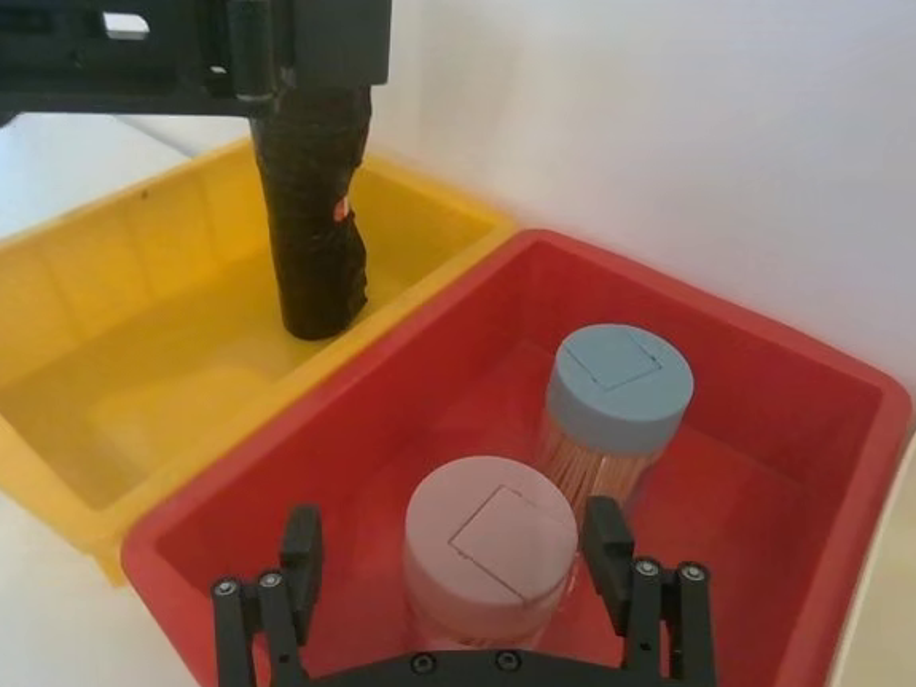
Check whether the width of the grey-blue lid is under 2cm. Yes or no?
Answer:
No
